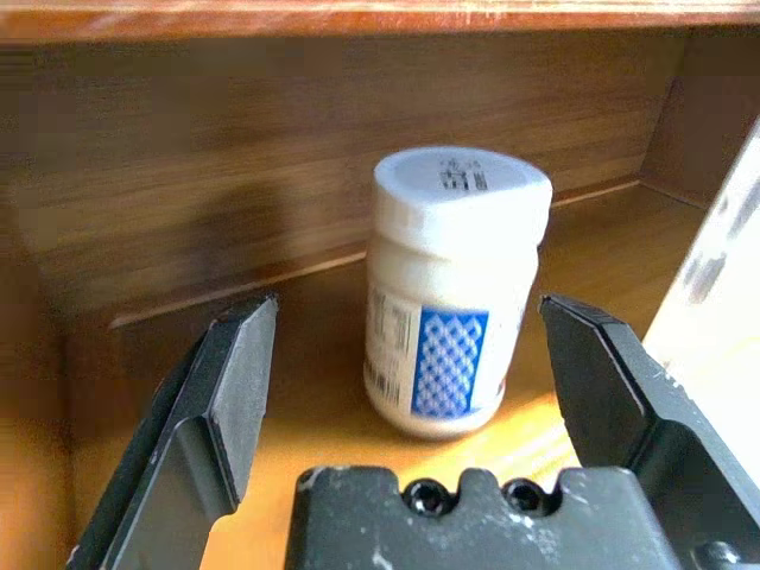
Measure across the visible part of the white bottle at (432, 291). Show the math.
Actual span ≈ 5.4 cm
Edges: (370, 286), (525, 299)
Span in pixels = √((525 − 370)² + (299 − 286)²) = 156 px
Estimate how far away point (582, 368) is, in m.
0.094
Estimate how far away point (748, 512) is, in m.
0.060
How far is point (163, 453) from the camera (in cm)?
6.6
